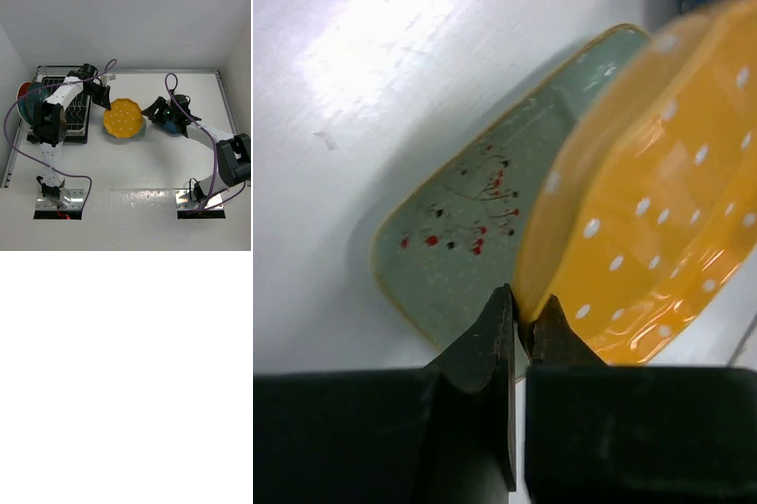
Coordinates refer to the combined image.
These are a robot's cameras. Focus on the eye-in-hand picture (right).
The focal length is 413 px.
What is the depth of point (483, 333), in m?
0.103
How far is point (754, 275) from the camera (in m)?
0.434
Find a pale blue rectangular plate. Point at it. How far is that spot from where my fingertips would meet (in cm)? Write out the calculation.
Where the fingertips would meet: pixel (534, 304), depth ≈ 14.9 cm
Pale blue rectangular plate: pixel (466, 232), depth ≈ 22.5 cm
Forward = object depth - fingertip depth = 22.5 - 14.9 = 7.6 cm
Right of the fingertips ≈ -4.0 cm
Down from the fingertips ≈ -2.9 cm
Total distance = √(forward² + right² + down²) = √(7.6² + (-4.0)² + (-2.9)²) = 9.1 cm
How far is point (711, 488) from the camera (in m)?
0.029
